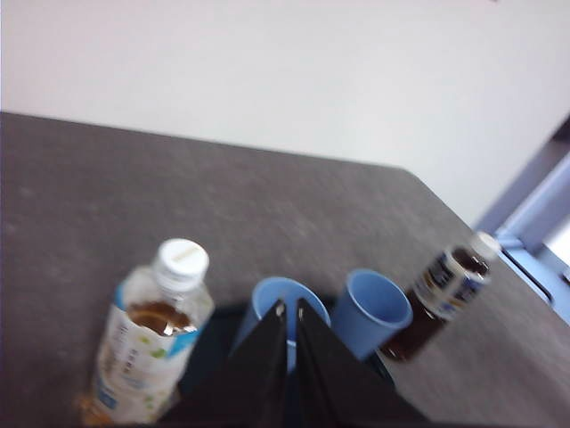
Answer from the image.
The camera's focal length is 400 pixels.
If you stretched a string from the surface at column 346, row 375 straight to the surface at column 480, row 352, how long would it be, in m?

0.687

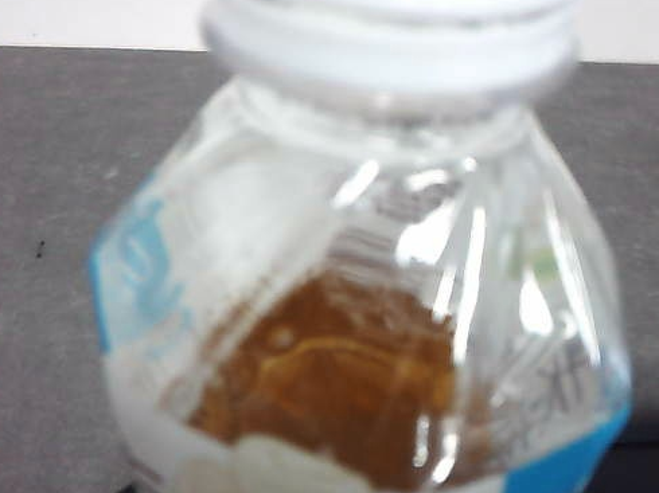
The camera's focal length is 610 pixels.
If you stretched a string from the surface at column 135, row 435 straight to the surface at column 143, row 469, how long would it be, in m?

0.005

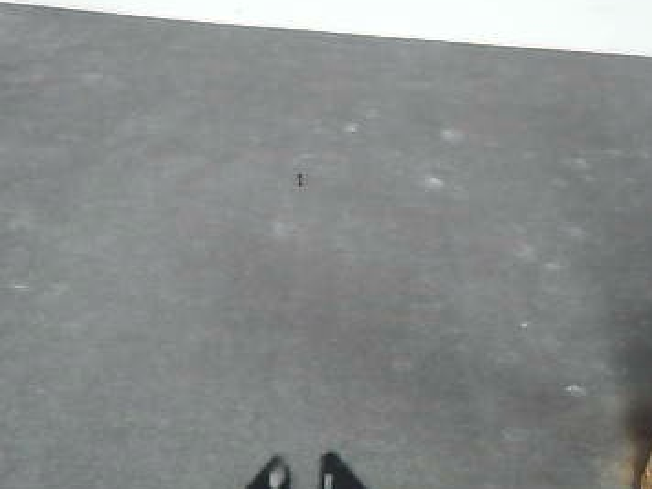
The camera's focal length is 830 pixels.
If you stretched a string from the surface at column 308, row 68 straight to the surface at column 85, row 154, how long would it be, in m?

0.208

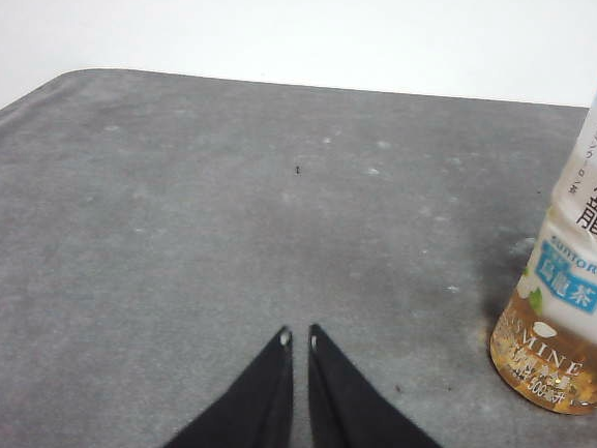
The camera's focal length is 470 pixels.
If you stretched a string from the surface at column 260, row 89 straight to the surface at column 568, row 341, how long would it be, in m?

0.543

